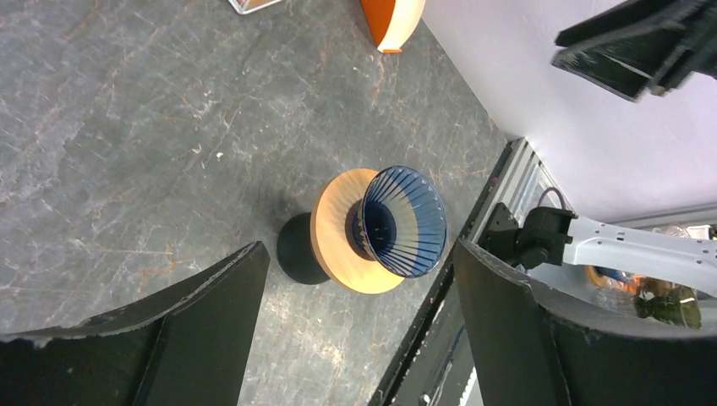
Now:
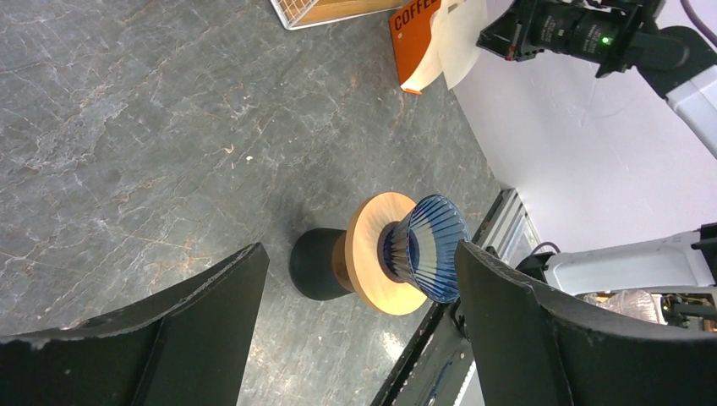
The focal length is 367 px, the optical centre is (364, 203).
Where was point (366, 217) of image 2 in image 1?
[328, 199]
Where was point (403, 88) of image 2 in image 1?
[381, 51]
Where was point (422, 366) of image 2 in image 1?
[435, 334]
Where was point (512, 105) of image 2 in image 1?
[507, 48]
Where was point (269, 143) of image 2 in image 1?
[238, 136]
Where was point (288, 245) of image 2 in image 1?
[273, 235]
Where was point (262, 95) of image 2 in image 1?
[224, 88]
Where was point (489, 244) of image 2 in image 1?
[499, 201]
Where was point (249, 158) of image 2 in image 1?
[219, 155]
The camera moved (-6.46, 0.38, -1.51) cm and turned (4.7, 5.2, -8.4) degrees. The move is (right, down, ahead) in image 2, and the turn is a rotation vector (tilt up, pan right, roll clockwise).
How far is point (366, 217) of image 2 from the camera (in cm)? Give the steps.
Same point in image 1: (328, 199)
Lens distortion: small
Without the rotation = (328, 199) rotated by (-4.7, -5.2, 8.4) degrees = (293, 221)
Parallax in x = 293 - 366 = -73 px
Pixels from centre = 293 - 364 = -71 px
Depth = (focal length · move right - pixels from centre · move ahead) / parallax = (367 · (-6.46) - (-71) · (-1.51)) / (-73) = (-2370.82 - 107.21) / (-73) = -2478.03 / (-73) = 33.9 cm
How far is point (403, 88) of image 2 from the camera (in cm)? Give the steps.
Same point in image 1: (381, 51)
Lens distortion: small
Without the rotation = (381, 51) rotated by (-4.7, -5.2, 8.4) degrees = (367, 87)
Parallax in x = 367 - 403 = -36 px
Pixels from centre = 367 - 364 = 3 px
Depth = (focal length · move right - pixels from centre · move ahead) / parallax = (367 · (-6.46) - 3 · (-1.51)) / (-36) = (-2370.82 - (-4.53)) / (-36) = -2366.29 / (-36) = 65.7 cm
